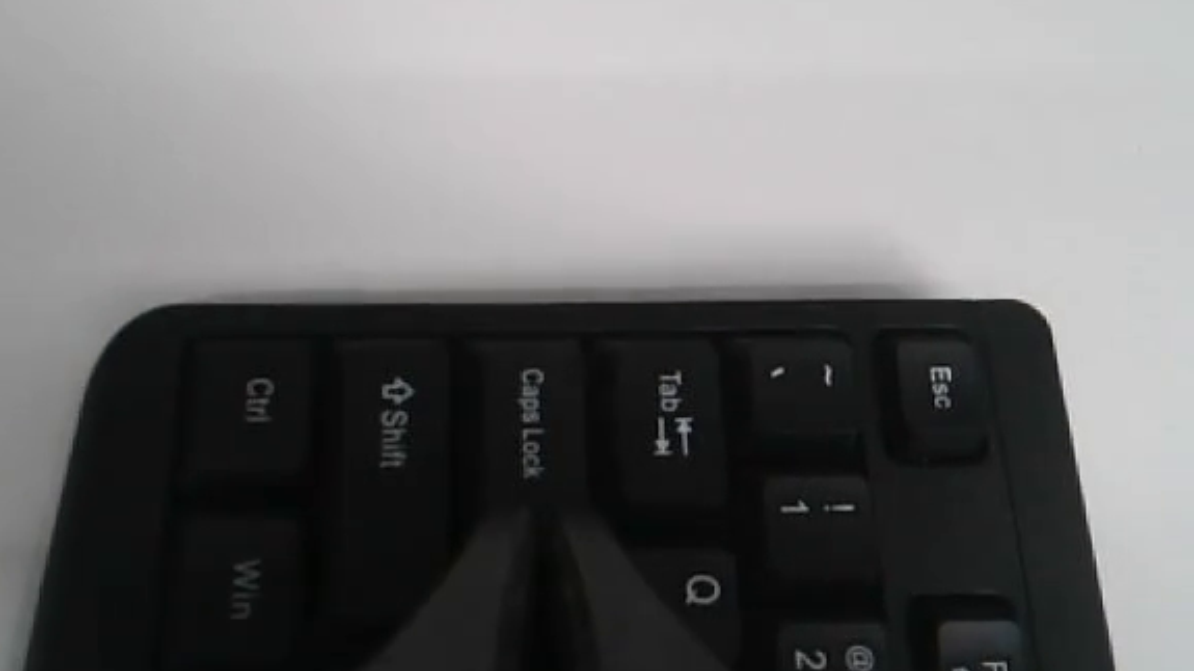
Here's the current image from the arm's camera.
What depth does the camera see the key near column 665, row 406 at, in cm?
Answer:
14
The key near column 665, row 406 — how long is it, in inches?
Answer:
1
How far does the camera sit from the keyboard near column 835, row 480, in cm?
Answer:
14
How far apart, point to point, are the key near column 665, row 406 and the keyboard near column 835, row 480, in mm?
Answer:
25
